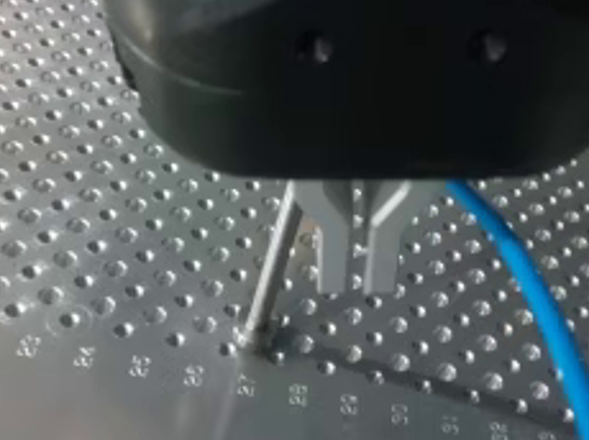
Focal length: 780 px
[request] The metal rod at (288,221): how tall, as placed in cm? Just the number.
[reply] 7.3
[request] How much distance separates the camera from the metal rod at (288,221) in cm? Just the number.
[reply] 26.3
